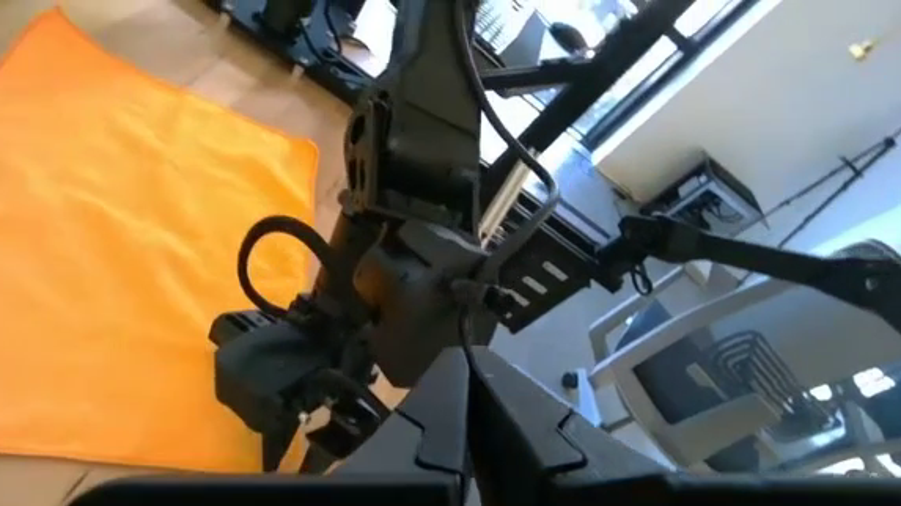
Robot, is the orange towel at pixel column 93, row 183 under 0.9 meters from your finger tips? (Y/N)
Y

